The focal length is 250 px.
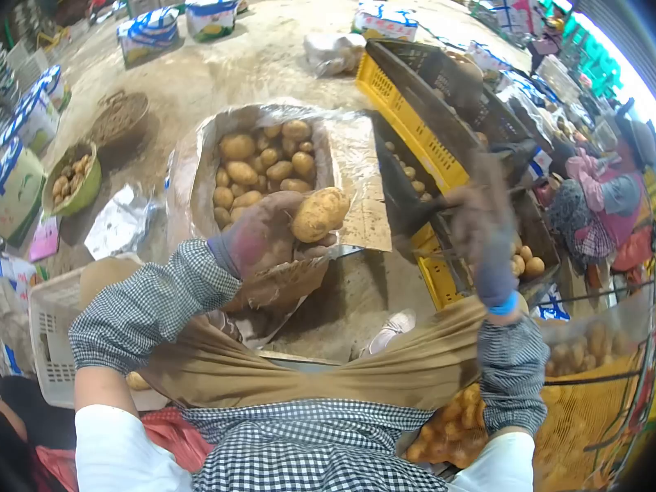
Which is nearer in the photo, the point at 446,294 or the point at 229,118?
the point at 229,118

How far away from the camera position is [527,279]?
82.1cm

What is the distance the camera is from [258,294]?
55.4 cm

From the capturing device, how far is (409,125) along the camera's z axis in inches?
28.81

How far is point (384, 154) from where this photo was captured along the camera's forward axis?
76.5cm

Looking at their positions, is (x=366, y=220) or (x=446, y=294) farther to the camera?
(x=446, y=294)

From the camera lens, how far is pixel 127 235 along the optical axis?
723mm

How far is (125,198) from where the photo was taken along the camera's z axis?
0.711m

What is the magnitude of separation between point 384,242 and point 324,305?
31.2 centimetres

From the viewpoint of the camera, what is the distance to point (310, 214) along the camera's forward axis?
30.5 centimetres

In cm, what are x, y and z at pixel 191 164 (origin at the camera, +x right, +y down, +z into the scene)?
(-35.9, -21.5, 57.2)

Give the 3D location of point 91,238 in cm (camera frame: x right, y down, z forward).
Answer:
(-93.3, -2.1, 66.7)

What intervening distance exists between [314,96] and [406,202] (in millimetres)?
774

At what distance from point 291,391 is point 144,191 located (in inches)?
35.65

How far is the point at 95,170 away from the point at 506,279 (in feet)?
4.466

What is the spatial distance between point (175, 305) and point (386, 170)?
0.701 metres

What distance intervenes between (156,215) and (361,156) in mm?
743

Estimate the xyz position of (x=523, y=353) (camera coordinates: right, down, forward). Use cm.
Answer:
(24.7, 13.7, 22.5)

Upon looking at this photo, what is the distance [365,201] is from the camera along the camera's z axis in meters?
0.643

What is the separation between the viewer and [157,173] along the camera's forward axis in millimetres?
859
